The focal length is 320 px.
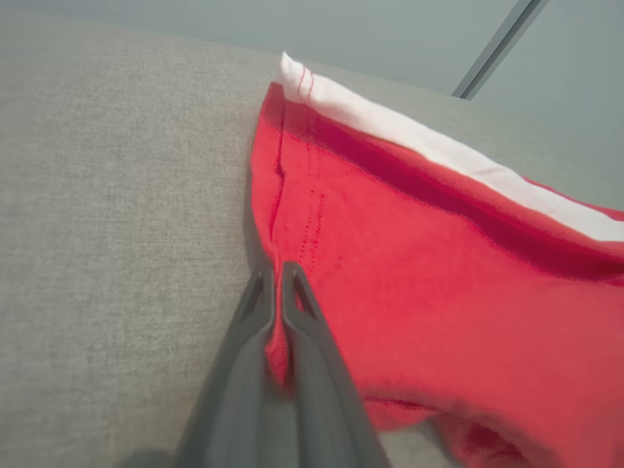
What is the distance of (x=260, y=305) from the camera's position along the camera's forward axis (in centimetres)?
8.3

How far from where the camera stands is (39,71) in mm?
142

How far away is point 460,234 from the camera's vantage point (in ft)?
0.51

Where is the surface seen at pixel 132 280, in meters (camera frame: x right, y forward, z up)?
(-0.056, 0.095, -0.015)

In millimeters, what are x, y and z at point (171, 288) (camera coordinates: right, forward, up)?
(-44, 98, -17)

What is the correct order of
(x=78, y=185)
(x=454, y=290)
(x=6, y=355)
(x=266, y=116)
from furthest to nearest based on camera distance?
(x=266, y=116) > (x=454, y=290) > (x=78, y=185) > (x=6, y=355)

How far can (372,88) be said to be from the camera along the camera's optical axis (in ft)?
0.89

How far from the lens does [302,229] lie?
0.12m

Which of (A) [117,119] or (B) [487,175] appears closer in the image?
(A) [117,119]

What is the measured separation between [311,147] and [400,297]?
0.265 ft

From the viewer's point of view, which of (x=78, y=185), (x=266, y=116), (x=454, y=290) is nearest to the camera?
(x=78, y=185)

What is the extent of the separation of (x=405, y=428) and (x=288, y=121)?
135 millimetres

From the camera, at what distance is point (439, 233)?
149 millimetres

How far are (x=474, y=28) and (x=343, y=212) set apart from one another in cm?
62.7

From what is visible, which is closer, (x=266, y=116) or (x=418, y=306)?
(x=418, y=306)

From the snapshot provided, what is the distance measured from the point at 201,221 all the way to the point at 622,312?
0.20 meters

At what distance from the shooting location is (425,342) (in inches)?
4.30

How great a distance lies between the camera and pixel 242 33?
18.71 inches

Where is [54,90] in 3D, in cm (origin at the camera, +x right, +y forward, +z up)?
(-12.1, 13.6, 6.8)

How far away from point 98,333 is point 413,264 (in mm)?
112

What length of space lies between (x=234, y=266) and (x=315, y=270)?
2.9 centimetres

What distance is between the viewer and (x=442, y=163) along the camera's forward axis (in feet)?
0.52

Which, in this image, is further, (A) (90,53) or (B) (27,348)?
(A) (90,53)
